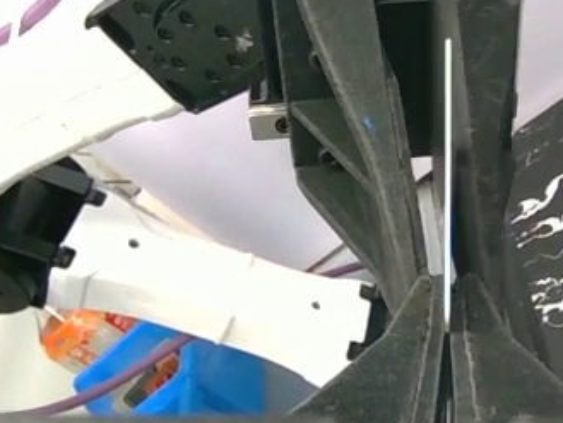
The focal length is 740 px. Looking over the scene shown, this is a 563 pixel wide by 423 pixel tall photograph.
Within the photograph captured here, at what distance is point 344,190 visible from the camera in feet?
0.666

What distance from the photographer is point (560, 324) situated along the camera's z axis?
1.856 ft

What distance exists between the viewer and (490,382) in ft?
0.284

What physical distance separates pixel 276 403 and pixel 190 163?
0.266 meters

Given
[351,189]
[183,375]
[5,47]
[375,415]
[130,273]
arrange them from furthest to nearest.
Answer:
[183,375] → [130,273] → [5,47] → [351,189] → [375,415]

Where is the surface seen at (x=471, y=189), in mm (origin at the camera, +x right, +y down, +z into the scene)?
(40, -5, 154)

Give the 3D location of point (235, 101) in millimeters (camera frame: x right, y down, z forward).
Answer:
(-42, -111, 780)

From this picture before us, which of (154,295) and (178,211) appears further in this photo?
(178,211)

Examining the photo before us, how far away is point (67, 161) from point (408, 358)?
1.401ft

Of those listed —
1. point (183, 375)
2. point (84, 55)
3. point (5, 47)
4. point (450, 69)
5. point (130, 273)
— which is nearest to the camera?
point (450, 69)

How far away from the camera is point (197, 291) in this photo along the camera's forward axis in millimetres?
485

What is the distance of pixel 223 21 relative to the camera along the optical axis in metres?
0.280

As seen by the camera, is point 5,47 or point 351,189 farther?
point 5,47

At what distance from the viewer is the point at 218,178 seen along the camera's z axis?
2.679 feet

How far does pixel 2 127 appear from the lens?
38.9 centimetres

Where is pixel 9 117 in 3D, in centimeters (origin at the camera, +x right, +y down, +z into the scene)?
(-12.3, -4.4, 38.3)

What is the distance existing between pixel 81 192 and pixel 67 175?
13mm

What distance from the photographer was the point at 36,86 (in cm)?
36.3

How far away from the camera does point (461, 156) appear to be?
15.6cm

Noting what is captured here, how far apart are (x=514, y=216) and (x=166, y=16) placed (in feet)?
1.574

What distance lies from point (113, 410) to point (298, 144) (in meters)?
0.759

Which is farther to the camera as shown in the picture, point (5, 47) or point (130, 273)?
point (130, 273)

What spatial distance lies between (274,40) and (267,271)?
0.307 m
